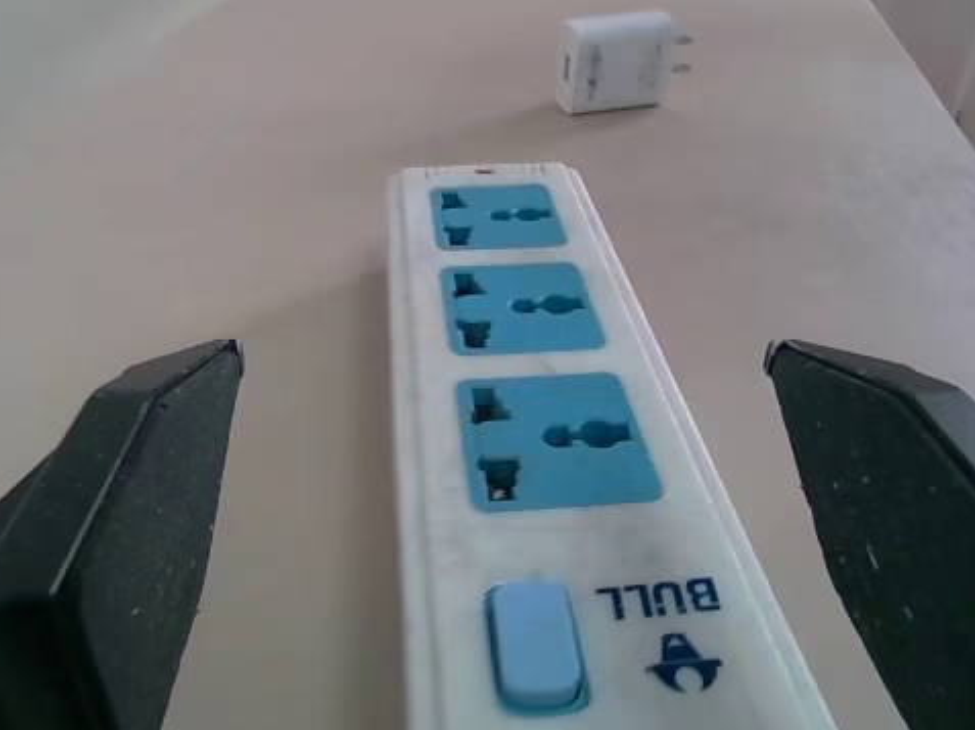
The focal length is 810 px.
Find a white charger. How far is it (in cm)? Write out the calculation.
Location: (618, 62)
Opposite edges: (559, 64), (671, 64)
Size in pixels = 671 - 559 = 112 px
True size ≈ 4.9 cm
Depth = focal length × true size / size in pixels = 810 × 4.9 / 112 = 35.4 cm
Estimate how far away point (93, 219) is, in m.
0.276
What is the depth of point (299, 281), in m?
0.244
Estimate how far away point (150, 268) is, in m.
0.251
